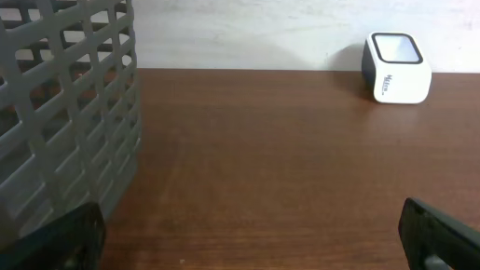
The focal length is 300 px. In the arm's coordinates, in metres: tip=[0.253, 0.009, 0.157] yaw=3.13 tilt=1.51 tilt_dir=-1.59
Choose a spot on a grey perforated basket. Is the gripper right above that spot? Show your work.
Grey perforated basket: at (31, 84)
Spot straight below the gripper: below the picture
Gap right in the picture ≈ -0.120 m
Gap up in the picture ≈ 0.081 m
Picture right, in the arm's axes = (cos(yaw), sin(yaw)) = (cos(3.13), sin(3.13)) = (-1.000, 0.012)
Picture up, in the arm's axes = (-sin(yaw), cos(yaw)) = (-0.012, -1.000)
Move = gap right * picture right + gap up * picture up = -0.120 * (-1.000, 0.012) + 0.081 * (-0.012, -1.000) = (0.119, -0.082) m
New position = tip + move = (0.253, 0.009) + (0.119, -0.082) = (0.372, -0.073) m
Length of the move = sqrt(0.119^2 + (-0.082)^2) = 0.145 m
Lined up (within 0.02 m)? 0.145 >= 0.02, so no
